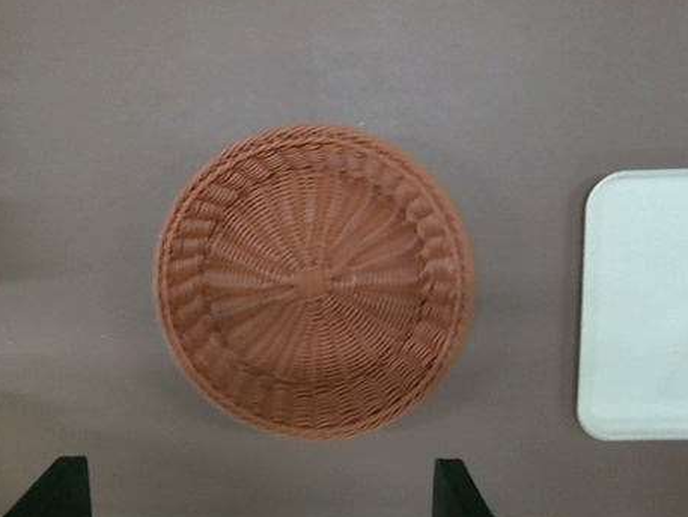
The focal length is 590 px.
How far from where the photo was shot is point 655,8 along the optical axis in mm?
552

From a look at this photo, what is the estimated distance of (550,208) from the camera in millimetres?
576

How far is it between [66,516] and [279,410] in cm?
44.7

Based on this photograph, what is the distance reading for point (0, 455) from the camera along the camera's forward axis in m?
0.618

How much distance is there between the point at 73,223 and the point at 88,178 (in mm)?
49

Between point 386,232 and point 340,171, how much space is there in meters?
0.073

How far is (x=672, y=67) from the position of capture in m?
0.558

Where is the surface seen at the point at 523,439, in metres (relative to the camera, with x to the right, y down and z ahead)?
(0.184, 0.187, 0.608)

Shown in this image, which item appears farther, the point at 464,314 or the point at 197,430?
the point at 197,430

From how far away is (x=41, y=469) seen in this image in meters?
0.620

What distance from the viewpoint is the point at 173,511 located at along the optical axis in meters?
0.625

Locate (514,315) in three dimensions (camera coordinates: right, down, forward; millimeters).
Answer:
(168, 57, 590)

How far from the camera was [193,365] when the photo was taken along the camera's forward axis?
548 mm

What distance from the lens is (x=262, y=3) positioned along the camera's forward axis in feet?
1.817

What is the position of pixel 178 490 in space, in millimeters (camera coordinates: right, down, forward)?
(-182, 255, 621)

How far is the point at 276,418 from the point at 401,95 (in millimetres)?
332

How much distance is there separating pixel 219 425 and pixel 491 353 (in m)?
0.294

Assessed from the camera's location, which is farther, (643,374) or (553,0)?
(643,374)

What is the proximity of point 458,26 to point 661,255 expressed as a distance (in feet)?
0.958

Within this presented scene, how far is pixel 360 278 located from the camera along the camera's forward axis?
575 mm

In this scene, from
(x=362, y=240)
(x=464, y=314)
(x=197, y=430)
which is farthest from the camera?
(x=197, y=430)

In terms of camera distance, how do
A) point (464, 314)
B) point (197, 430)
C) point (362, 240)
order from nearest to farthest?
point (464, 314)
point (362, 240)
point (197, 430)

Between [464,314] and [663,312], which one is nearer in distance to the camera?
[464,314]
